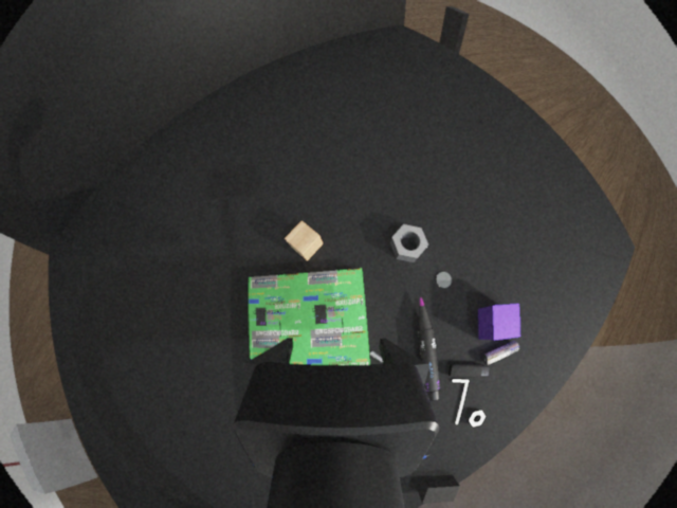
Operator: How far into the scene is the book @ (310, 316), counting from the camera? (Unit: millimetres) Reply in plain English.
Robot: The book @ (310, 316) sits about 271 millimeters away.
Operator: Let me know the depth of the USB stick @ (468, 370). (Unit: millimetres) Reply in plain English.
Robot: Close to 240 millimeters.
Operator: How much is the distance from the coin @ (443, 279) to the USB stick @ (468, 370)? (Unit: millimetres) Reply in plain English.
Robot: roughly 117 millimeters
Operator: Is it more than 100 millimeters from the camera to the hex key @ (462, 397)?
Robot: yes
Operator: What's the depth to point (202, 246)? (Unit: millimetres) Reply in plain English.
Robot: I'd say 326 millimeters.
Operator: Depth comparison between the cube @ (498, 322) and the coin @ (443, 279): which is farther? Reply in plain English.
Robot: The coin, it's more distant.
